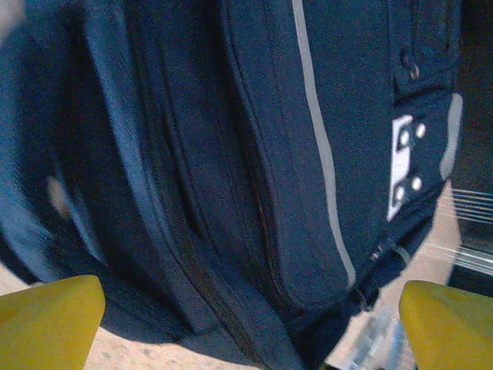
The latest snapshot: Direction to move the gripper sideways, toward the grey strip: right.
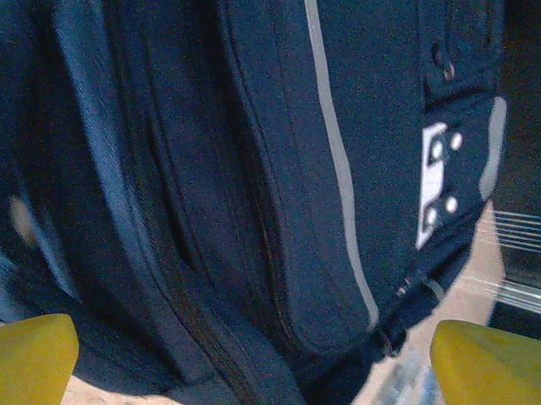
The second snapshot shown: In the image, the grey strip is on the right.
